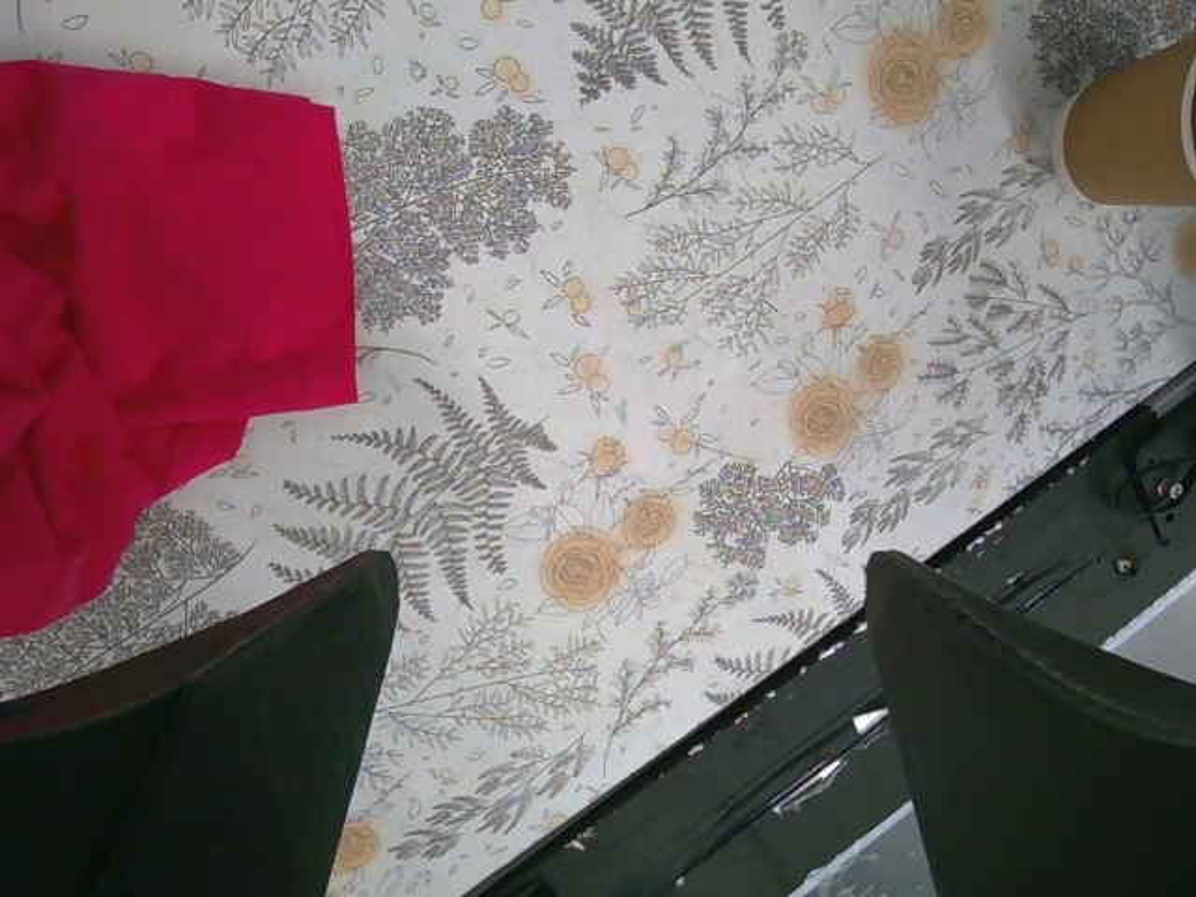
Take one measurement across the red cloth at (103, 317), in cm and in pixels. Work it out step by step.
Actual size: about 19.6 cm
Edge pixels: (103, 70), (103, 591)
Size in pixels = 591 - 70 = 521 px
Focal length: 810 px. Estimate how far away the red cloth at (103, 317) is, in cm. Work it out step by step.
Depth = focal length * actual size / size in pixels = 810 * 19.6 / 521 = 30.5 cm
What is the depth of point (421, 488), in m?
0.36
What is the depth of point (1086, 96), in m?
0.41
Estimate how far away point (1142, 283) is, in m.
0.46
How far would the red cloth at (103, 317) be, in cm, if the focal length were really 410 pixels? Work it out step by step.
Depth = focal length * actual size / size in pixels = 410 * 19.6 / 521 = 15.4 cm
